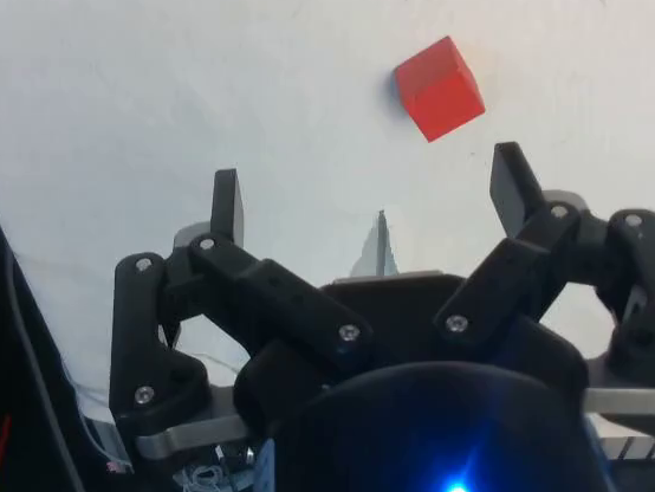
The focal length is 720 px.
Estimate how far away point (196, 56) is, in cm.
58.4
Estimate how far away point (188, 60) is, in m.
0.588
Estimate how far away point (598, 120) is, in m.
0.628
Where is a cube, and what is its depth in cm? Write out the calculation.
Position in the image: (439, 88)
Opposite edges: (414, 55), (457, 126)
Span in pixels = √((457 − 414)² + (126 − 55)²) = 83 px
Physical span ≈ 6.7 cm
Depth = focal length × physical span / span in pixels = 720 × 6.7 / 83 = 58.1 cm
